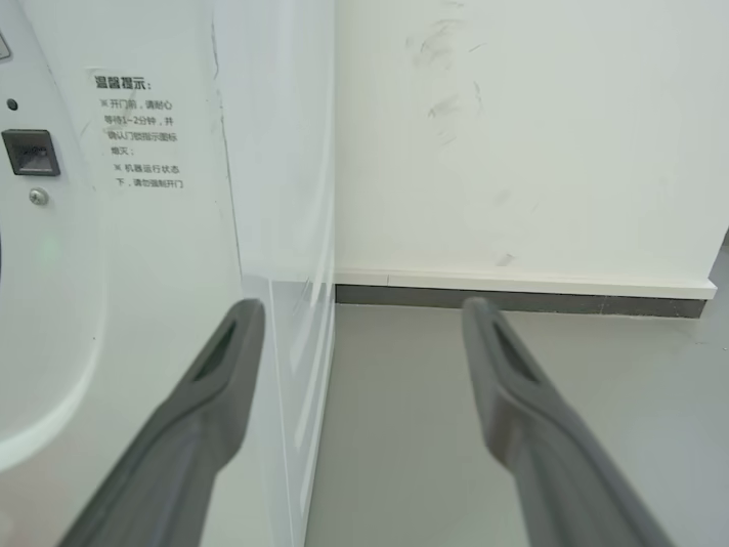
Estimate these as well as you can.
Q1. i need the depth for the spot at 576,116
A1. ~792 mm

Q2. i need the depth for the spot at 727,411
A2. ~758 mm

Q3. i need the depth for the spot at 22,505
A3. ~363 mm

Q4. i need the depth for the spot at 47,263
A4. ~272 mm

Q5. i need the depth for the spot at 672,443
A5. ~708 mm

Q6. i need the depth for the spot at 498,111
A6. ~797 mm

